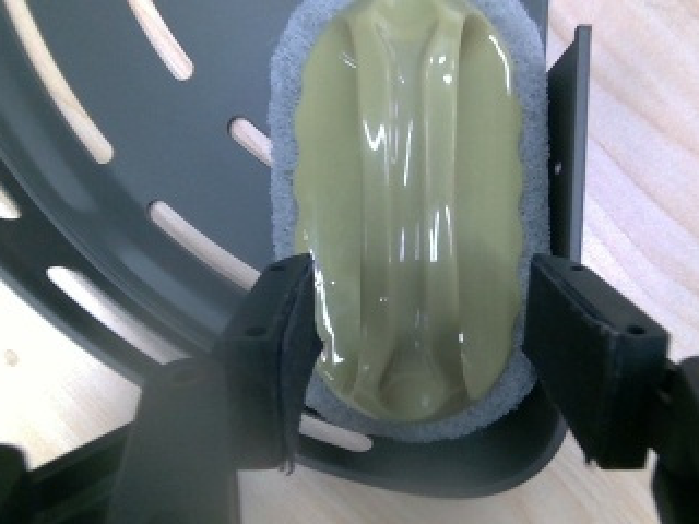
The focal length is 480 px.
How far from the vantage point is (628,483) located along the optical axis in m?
0.16

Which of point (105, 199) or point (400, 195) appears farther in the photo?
point (105, 199)

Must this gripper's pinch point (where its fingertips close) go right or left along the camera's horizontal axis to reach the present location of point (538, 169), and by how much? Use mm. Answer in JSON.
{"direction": "right", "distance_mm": 34}

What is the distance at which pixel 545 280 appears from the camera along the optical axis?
88 mm

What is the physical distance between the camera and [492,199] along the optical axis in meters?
0.10

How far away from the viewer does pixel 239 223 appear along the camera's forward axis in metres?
0.17

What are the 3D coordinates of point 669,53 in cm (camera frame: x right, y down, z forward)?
(10.4, -6.8, 14.6)

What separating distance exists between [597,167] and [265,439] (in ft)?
0.45

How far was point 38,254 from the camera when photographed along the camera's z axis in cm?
15.3

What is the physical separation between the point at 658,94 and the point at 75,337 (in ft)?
0.63

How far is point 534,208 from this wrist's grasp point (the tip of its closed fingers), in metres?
0.04

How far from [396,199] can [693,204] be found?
0.386 feet

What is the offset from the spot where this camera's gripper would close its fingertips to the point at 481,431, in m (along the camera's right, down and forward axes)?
(0.023, 0.043, 0.026)

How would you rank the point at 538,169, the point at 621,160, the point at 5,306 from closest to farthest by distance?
the point at 538,169
the point at 621,160
the point at 5,306

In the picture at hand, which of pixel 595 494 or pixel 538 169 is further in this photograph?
pixel 595 494

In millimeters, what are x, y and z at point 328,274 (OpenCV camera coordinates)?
(-4, 3, 106)

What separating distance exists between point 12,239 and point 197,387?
11.8 cm

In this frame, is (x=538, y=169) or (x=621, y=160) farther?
(x=621, y=160)

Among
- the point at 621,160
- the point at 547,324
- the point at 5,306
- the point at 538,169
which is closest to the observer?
the point at 547,324

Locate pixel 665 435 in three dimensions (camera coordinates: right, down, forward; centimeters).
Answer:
(4.5, 2.5, 6.5)

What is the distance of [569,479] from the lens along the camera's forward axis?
0.16 meters

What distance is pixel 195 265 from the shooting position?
169 mm

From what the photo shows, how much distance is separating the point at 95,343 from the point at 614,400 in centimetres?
13.0

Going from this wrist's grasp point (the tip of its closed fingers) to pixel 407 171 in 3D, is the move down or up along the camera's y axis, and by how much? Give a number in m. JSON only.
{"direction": "up", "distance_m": 0.025}

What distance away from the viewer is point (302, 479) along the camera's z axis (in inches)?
6.75

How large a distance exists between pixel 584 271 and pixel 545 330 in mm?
13

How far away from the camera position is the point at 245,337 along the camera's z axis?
7.3 centimetres
